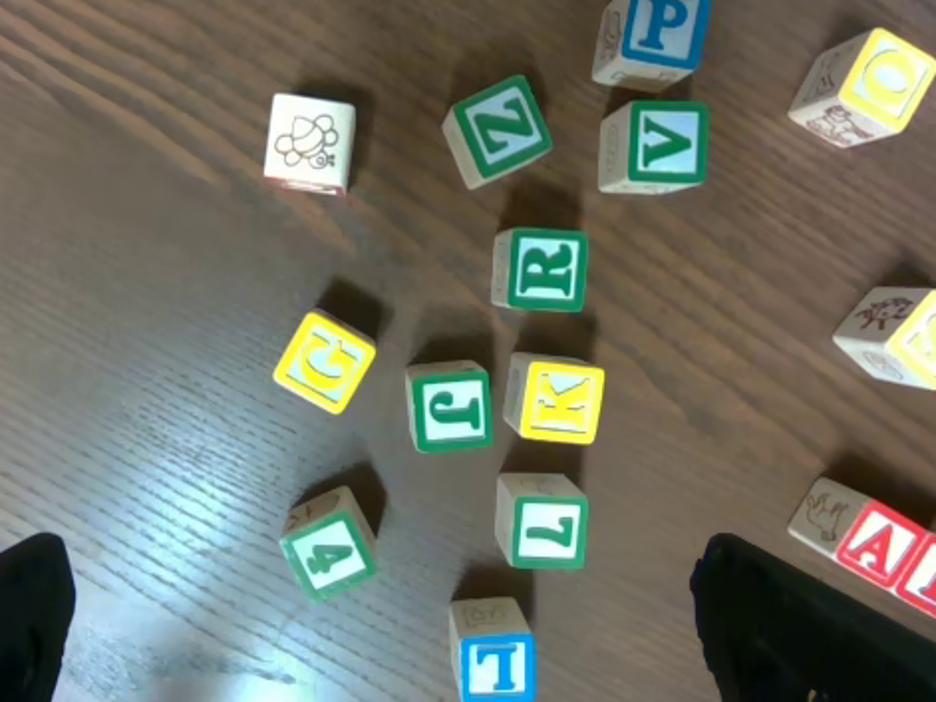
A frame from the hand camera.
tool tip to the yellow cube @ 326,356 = 15 cm
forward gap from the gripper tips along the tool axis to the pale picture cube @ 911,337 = 16 cm
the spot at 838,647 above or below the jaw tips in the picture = below
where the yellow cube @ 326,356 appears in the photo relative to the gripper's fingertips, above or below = above
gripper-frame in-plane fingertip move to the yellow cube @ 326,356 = left: 2 cm / down: 4 cm
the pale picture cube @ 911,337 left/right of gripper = right
